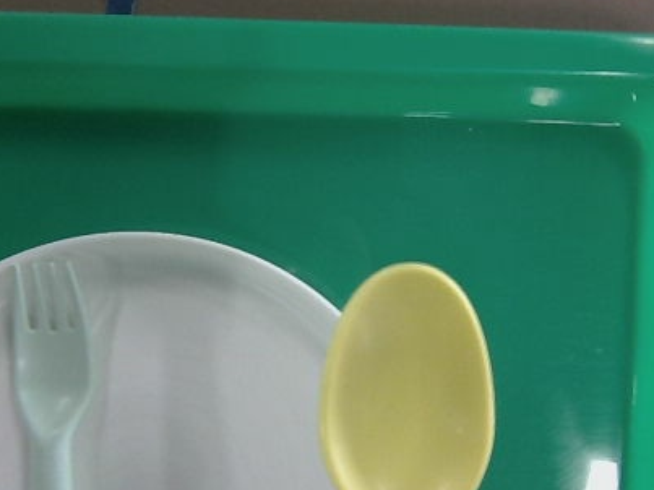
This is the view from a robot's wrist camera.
Prompt: Distance of the spot at pixel [398, 164] from camera < 10 centimetres? Reply YES or NO.
Response: NO

Prompt: what depth is the spot at pixel [4, 485] at
Response: around 25.2 centimetres

Prompt: How far back from the lens is the spot at pixel [117, 130]?
Response: around 25.4 centimetres

Prompt: What's the distance to the spot at pixel [228, 62] from the camera position?
Response: around 22.3 centimetres

Prompt: Distance, the spot at pixel [4, 485] to the spot at pixel [228, 62]?
Response: around 15.6 centimetres

